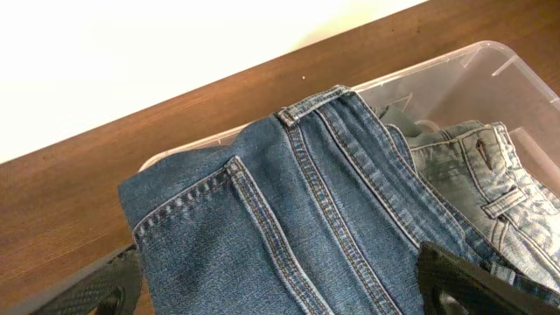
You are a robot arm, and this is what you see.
### tcp to the dark jeans @ (289,220) along the approach axis, how far
Answer in mm.
98

### Which way is the light jeans @ (490,176) from the fingertips, left or right, and how far in mm?
201 to the right

### What distance along the pointing axis separates the jaws from the light jeans @ (490,176) in mm?
165

